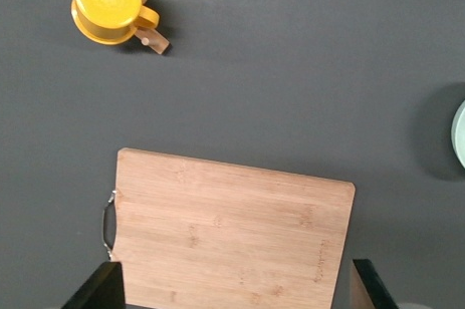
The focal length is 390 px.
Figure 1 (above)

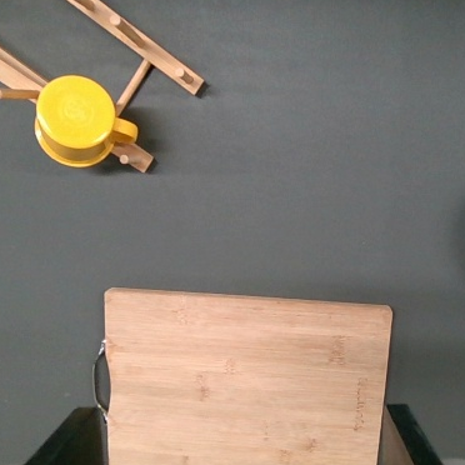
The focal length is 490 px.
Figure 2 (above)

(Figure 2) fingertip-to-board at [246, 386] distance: 41.7 cm
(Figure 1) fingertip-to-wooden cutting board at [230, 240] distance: 40.1 cm
